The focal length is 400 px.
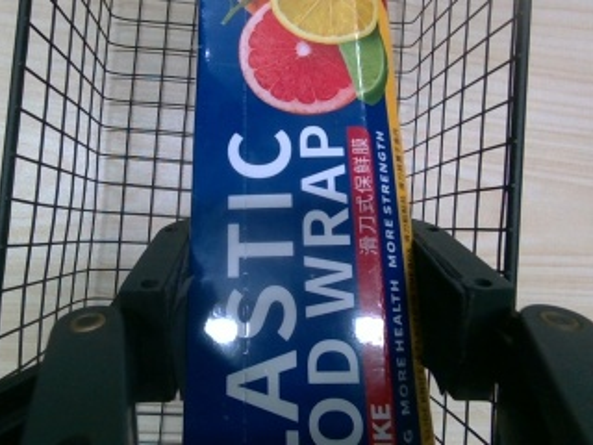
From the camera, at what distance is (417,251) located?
0.08m

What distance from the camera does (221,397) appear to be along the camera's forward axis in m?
0.07

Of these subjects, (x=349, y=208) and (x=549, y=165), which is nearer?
(x=349, y=208)

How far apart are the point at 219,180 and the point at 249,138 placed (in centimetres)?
1.1

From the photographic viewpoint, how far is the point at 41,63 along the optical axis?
176mm

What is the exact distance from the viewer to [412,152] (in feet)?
0.68

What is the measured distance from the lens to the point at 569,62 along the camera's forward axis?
222mm

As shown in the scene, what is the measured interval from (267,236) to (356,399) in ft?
0.10

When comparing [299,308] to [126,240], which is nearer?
[299,308]

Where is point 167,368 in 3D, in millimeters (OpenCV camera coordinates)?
(-22, 25, 67)

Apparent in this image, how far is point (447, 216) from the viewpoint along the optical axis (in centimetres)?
20.9

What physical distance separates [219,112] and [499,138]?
0.18 m

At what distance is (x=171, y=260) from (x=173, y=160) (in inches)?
4.79

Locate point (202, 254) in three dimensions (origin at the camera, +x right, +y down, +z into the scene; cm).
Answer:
(-1.8, 0.6, 7.4)

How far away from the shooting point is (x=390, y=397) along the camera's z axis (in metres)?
0.07

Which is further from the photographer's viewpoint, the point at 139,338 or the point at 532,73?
the point at 532,73

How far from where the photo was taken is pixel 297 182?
7.8 centimetres

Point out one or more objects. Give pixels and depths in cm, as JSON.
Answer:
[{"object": "plastic wrap box", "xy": [302, 230], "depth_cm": 7.5}]
